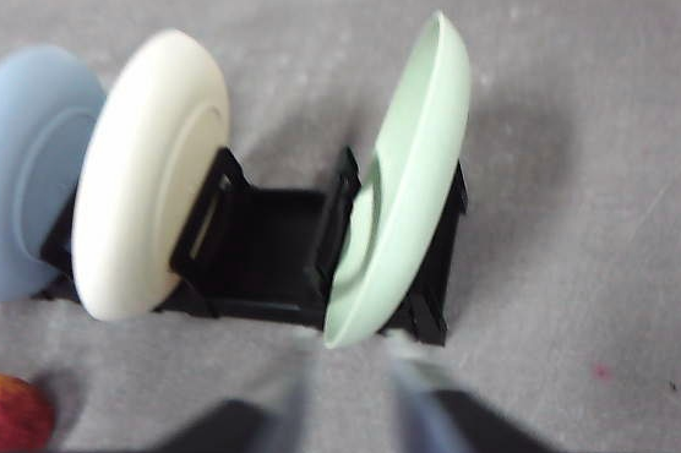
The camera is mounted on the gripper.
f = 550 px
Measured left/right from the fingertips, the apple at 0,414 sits 23 centimeters left.
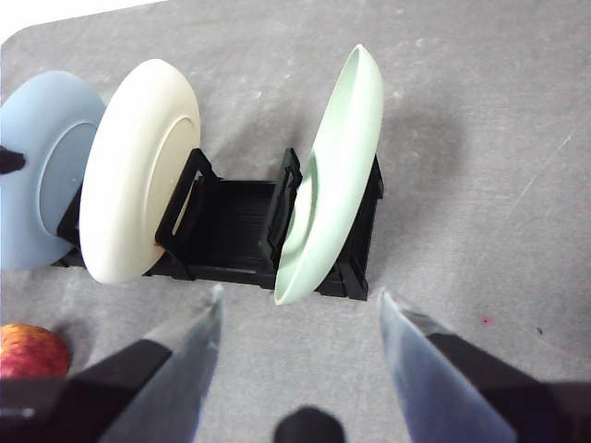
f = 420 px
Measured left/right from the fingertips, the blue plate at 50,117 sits 22 centimeters left.
